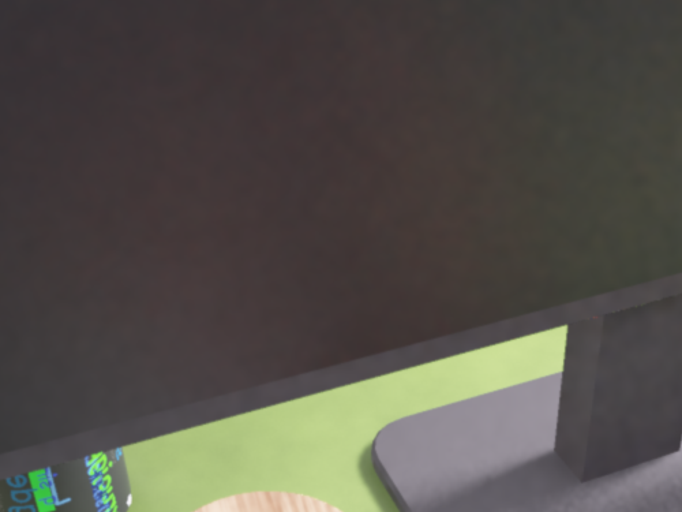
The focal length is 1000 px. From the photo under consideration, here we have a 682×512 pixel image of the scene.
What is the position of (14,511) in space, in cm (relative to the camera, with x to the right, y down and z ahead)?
(-13.8, 10.8, 42.2)

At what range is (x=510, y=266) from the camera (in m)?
0.369

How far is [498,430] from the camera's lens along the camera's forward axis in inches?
19.58

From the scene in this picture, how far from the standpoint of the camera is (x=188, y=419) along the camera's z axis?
349 mm

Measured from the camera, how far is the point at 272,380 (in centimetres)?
35.3

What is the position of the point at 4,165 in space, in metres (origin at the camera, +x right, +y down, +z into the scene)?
(-0.093, -0.025, 0.282)

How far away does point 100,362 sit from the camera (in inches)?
12.75

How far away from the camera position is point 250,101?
0.300 meters

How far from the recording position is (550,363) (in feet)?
1.833

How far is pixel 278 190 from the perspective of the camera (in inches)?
12.52

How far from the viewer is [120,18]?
27.5 centimetres
